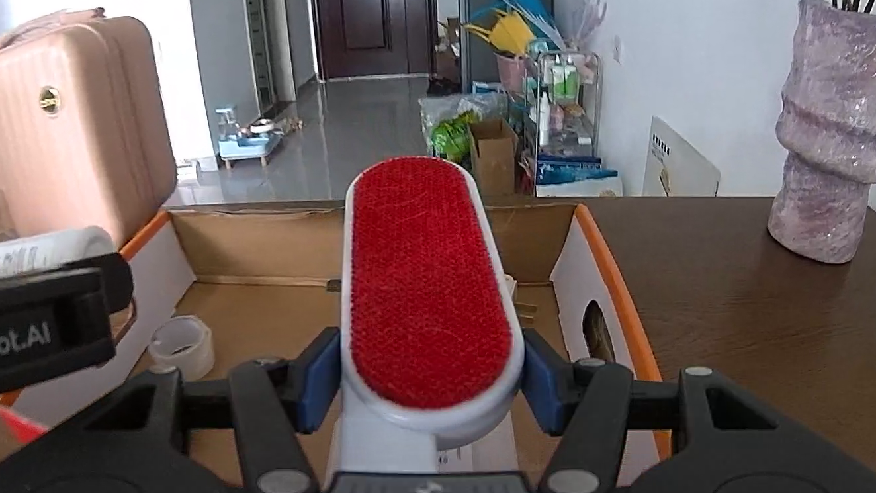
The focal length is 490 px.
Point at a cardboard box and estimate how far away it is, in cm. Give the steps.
Position in the image: (493, 143)
Endpoints: (472, 159), (515, 156)
Span in the image = sqrt((515 - 472)**2 + (159 - 156)**2) = 43 px
Actual span ~ 19.2 cm
Depth = focal length * actual span / span in the image = 490 * 19.2 / 43 = 218.8 cm
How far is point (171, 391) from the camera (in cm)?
7.5
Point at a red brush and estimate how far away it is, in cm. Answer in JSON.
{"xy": [431, 331], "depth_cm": 12.6}
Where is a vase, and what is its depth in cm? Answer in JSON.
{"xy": [839, 125], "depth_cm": 30.7}
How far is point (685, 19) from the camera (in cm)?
106.9
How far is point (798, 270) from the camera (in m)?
0.364
